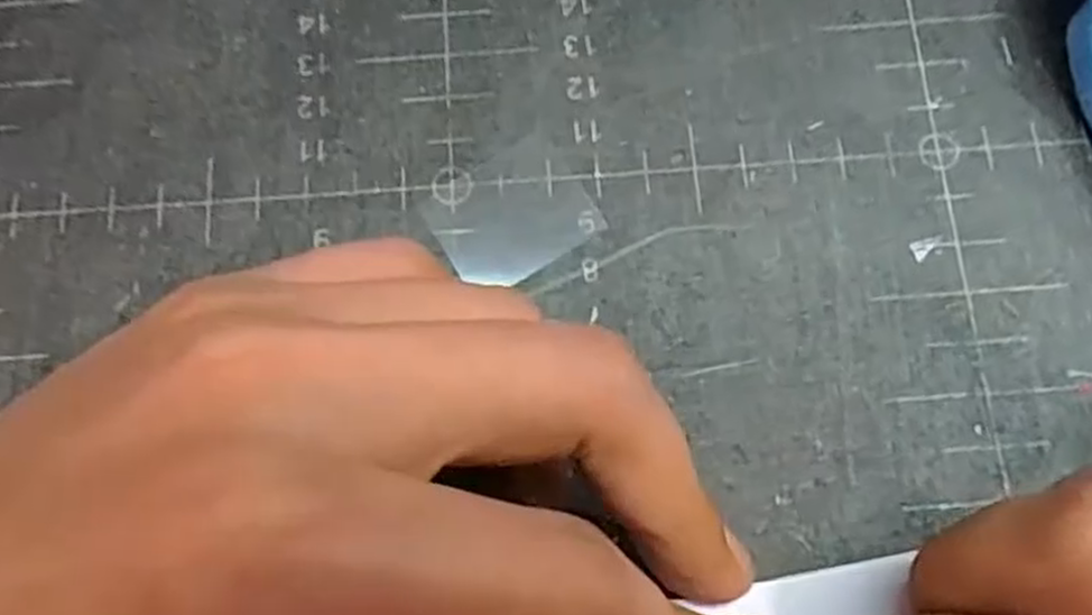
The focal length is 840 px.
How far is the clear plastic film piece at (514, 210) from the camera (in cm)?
17.0
